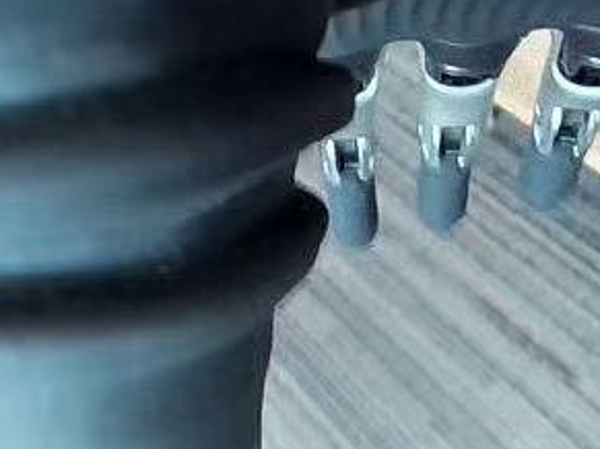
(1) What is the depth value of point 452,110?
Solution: About 160 mm.
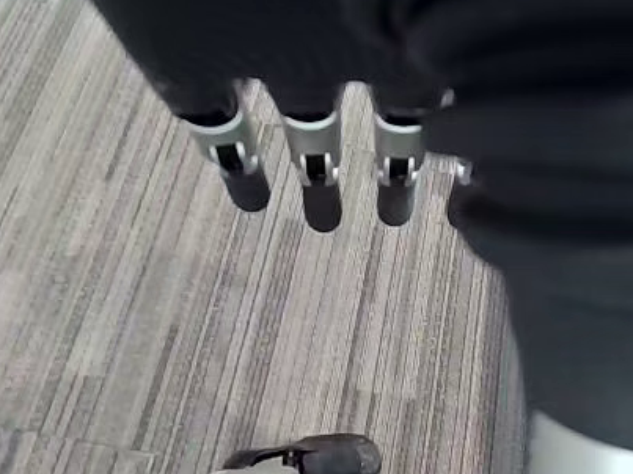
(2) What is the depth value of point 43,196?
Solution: About 600 mm.
